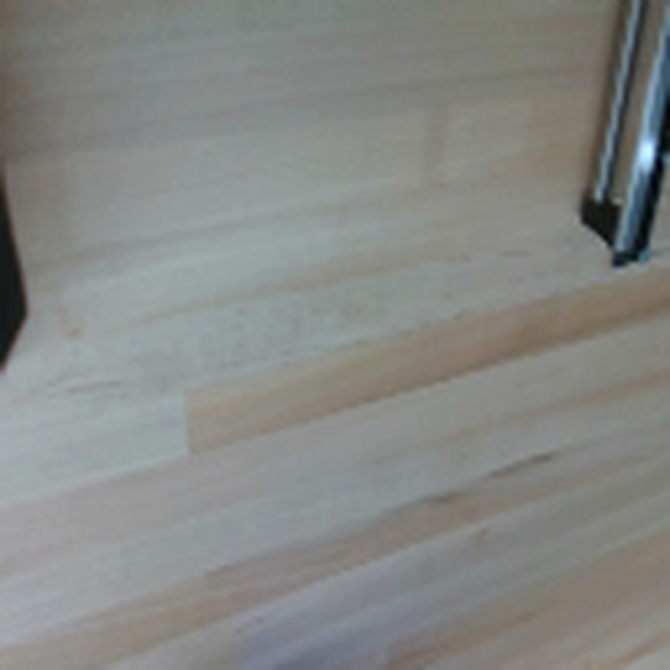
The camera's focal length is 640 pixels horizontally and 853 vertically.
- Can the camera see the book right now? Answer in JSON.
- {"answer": false}
